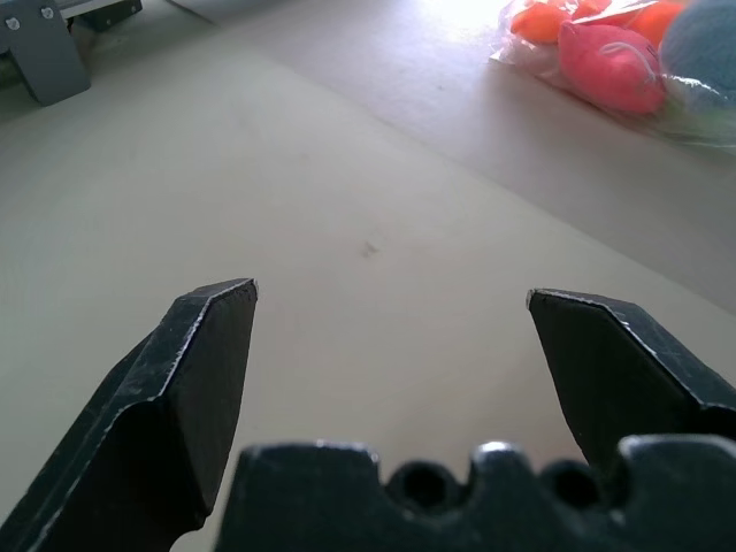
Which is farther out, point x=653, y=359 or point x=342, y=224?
point x=342, y=224
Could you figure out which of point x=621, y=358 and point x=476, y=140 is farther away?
point x=476, y=140
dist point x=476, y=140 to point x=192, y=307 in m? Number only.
0.314
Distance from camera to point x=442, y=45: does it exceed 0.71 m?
No
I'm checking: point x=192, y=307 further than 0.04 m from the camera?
Yes
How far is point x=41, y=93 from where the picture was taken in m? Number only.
0.318
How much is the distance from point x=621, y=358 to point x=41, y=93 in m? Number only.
0.392
